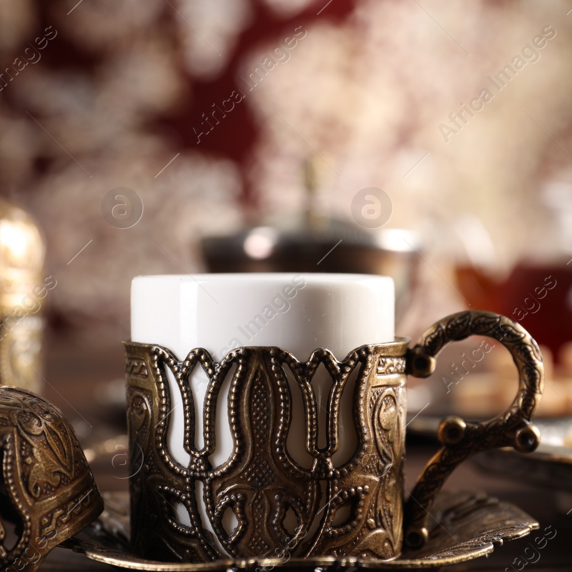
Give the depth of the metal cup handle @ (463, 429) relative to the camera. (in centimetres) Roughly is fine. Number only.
33

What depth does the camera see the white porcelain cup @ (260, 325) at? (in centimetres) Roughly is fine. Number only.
32

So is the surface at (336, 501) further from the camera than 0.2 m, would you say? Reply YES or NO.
YES

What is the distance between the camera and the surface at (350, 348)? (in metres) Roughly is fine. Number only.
0.32

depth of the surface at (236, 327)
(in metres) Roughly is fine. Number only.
0.32

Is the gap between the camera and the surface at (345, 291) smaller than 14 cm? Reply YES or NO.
NO

